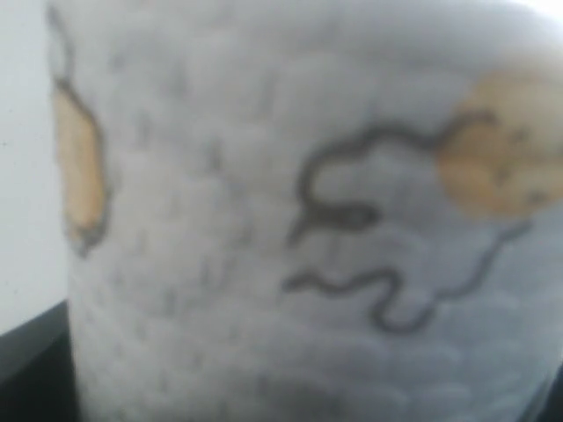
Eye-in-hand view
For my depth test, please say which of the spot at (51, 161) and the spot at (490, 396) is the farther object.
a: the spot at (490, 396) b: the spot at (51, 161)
b
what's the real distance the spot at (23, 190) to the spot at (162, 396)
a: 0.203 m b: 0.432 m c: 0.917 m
b
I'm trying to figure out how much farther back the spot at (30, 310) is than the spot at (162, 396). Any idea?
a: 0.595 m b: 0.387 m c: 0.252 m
b
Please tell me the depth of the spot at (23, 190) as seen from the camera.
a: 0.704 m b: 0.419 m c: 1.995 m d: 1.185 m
b
